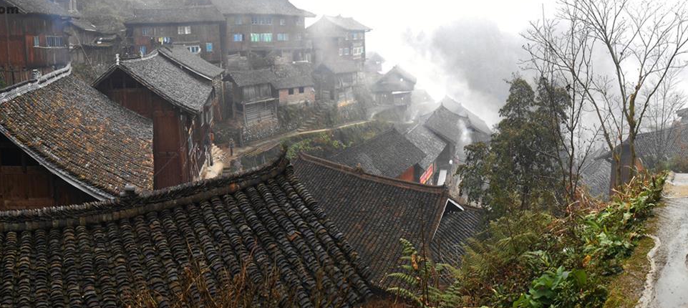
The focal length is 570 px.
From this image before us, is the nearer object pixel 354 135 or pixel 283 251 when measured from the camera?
pixel 283 251

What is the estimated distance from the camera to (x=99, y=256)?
7412 mm

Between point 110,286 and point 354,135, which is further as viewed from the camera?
point 354,135

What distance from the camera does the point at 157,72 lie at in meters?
24.9

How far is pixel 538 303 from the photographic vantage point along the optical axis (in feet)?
22.1

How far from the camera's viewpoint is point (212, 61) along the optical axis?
1897 inches

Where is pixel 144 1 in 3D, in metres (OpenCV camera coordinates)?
(-21.07, -16.18, 60.38)

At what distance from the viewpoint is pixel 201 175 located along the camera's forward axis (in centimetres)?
2933

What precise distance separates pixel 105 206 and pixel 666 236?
8.31 m

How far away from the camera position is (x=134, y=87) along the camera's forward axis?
22.3 m

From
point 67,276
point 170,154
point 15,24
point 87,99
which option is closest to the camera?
point 67,276

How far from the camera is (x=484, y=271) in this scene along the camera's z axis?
30.3ft

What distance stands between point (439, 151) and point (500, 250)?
36513 mm

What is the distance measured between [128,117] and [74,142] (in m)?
5.71

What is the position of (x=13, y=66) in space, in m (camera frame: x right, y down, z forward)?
(-17.19, -4.57, 29.64)

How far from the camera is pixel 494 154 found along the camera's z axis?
24096 mm

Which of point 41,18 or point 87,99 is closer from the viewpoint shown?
point 87,99

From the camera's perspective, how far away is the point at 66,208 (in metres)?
7.73

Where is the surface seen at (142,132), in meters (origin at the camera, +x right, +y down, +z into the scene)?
(-6.84, -0.72, 19.35)

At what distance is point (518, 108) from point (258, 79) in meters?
25.2

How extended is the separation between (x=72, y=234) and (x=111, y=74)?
16.1m

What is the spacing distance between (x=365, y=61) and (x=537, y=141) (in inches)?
1867

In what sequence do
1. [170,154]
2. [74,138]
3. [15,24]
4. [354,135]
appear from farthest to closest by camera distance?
[354,135]
[15,24]
[170,154]
[74,138]
